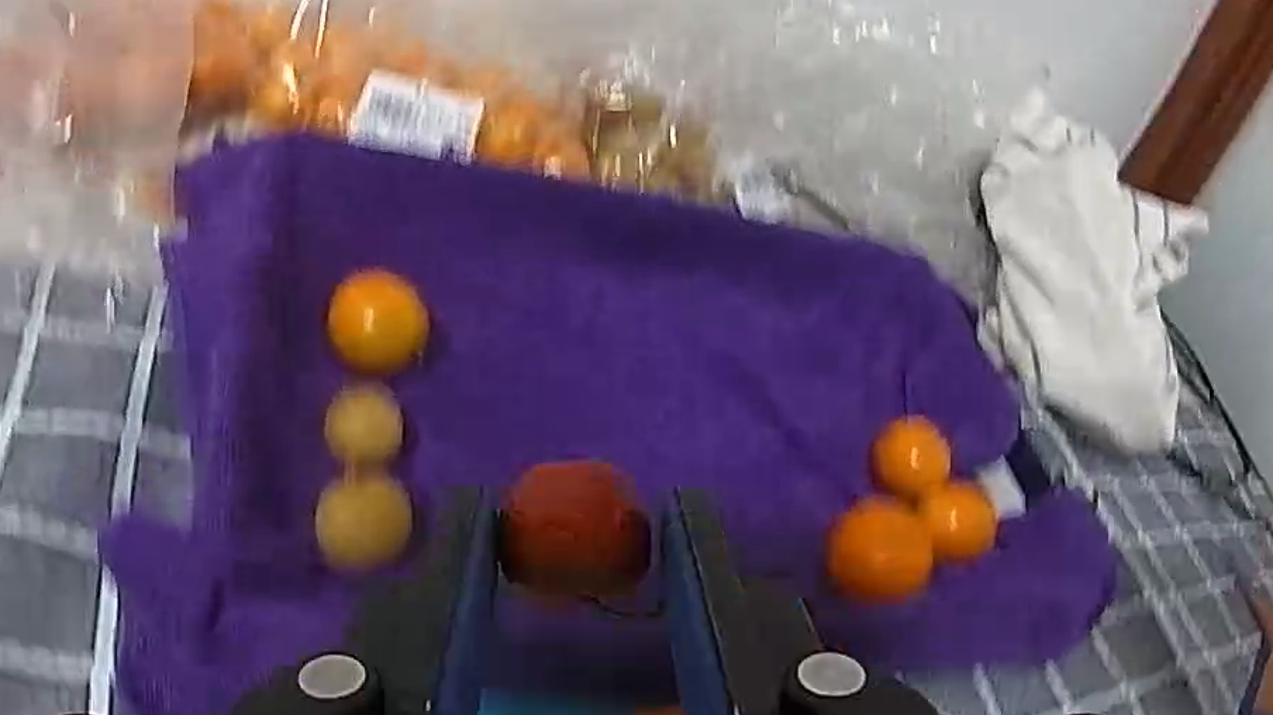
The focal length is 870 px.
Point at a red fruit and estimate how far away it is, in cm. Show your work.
Location: (575, 524)
Opposite edges: (575, 460), (575, 597)
Size in the image = 597 - 460 = 137 px
Real size: about 2.0 cm
Distance from the camera = focal length * real size / size in the image = 870 * 2.0 / 137 = 12.7 cm
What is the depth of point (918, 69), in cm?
48.2
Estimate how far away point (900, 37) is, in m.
0.469
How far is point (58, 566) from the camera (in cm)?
20.1
